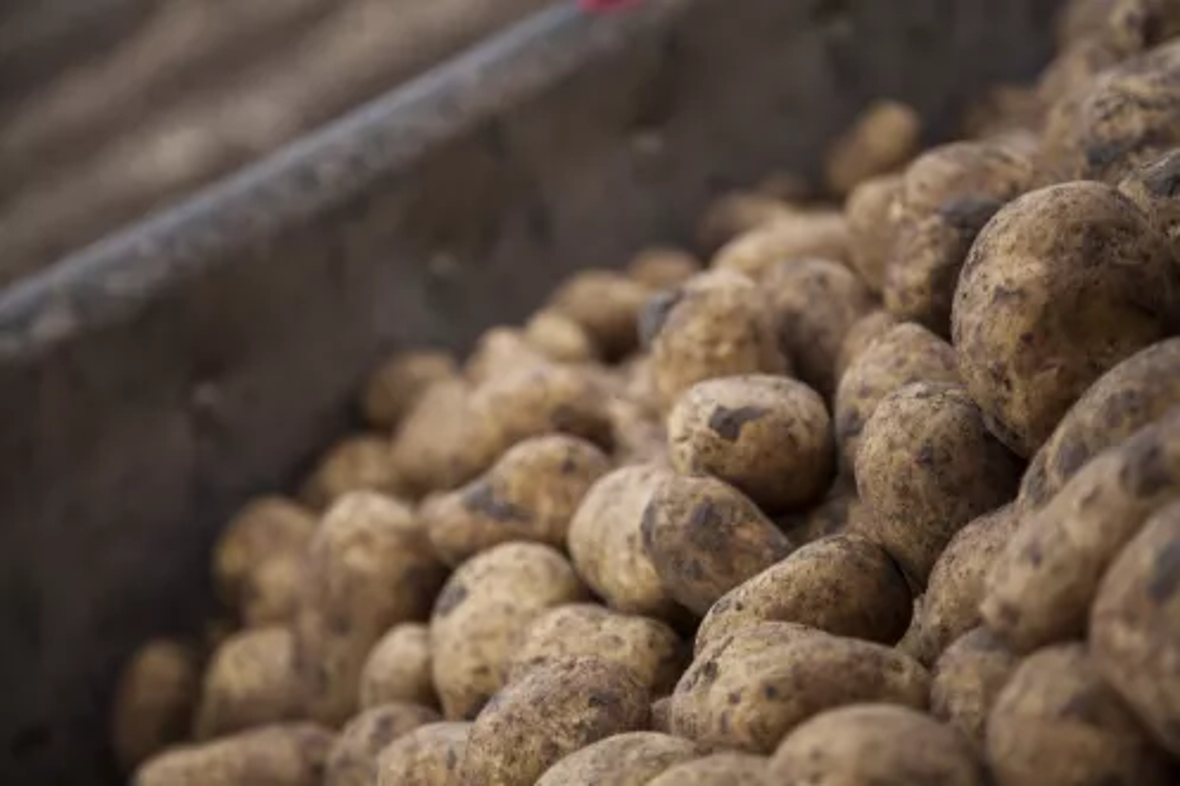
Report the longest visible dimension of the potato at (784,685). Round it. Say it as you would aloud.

eight centimetres

